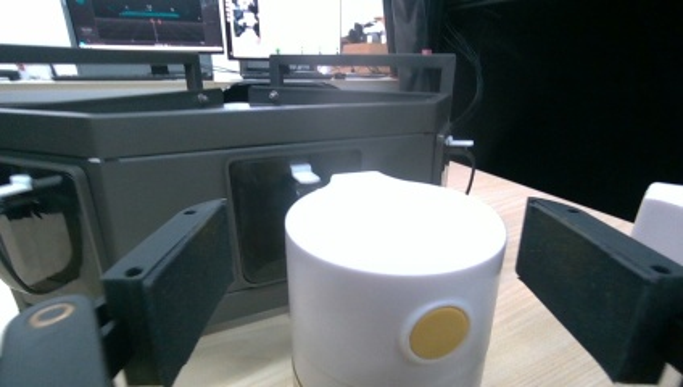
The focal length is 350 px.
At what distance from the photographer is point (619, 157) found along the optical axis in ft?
3.683

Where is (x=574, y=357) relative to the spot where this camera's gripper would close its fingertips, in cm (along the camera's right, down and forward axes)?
(12.5, 8.8, 8.8)

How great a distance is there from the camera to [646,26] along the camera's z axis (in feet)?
3.218

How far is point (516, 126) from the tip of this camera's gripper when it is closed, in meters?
1.485

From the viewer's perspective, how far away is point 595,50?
3.619 ft

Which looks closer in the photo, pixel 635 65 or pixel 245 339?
pixel 245 339

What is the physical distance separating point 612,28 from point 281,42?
4.412 feet

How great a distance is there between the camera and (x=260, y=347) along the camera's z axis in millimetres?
203

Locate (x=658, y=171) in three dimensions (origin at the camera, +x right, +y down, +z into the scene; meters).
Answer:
(0.961, -0.066, 1.047)

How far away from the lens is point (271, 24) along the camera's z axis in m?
1.706

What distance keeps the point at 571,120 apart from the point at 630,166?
0.238m

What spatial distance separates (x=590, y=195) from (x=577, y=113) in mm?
293

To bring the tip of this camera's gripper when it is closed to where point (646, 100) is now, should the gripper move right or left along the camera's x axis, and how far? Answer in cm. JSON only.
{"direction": "right", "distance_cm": 90.1}

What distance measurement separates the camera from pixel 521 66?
4.340 feet

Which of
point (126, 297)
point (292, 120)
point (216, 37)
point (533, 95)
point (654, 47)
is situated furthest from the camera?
point (216, 37)

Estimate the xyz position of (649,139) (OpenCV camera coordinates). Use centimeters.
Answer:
(93.5, -16.3, 104.5)

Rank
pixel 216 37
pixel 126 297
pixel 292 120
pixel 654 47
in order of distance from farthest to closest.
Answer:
pixel 216 37, pixel 654 47, pixel 292 120, pixel 126 297

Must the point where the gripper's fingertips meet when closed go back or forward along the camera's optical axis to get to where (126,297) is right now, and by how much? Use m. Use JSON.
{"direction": "back", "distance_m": 0.052}

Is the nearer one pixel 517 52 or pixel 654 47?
pixel 654 47

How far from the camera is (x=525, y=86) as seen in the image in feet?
4.347

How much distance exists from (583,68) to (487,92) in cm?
36.0

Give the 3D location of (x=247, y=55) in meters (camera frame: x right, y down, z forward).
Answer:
(-0.453, -0.675, 1.705)

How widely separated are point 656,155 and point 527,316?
1171mm

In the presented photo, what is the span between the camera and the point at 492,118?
1461mm

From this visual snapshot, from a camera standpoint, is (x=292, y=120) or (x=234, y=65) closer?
(x=292, y=120)

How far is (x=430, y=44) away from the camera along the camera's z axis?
4.653 feet

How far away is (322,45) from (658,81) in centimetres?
137.9
